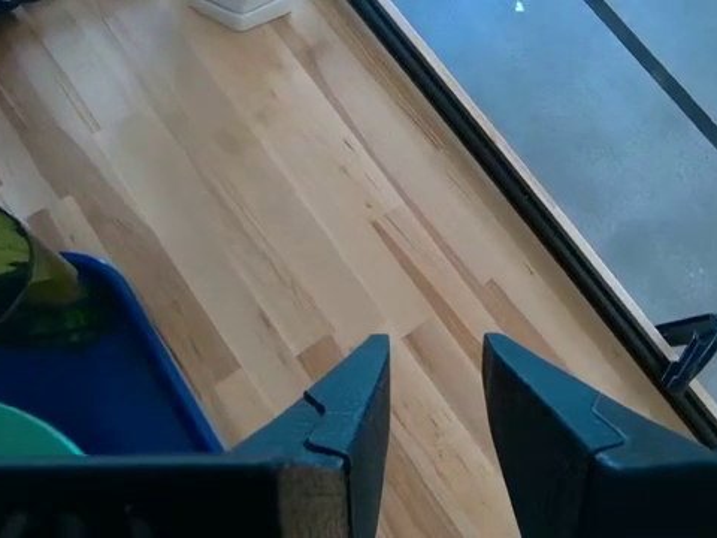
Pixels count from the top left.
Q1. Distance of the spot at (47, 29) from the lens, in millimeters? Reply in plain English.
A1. The z-distance from the camera to the spot at (47, 29) is 534 millimeters.

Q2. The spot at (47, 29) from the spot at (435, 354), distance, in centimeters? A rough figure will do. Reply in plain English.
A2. Between the spot at (47, 29) and the spot at (435, 354), the distance is 53 centimeters.

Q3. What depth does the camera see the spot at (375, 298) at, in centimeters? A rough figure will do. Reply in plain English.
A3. Measured from the camera, the spot at (375, 298) is 48 centimeters away.

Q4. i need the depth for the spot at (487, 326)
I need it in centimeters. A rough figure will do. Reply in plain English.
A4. The distance from the camera to the spot at (487, 326) is 48 centimeters.

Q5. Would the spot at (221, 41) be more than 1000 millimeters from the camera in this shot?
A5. No.

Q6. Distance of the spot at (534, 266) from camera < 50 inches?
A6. Yes.

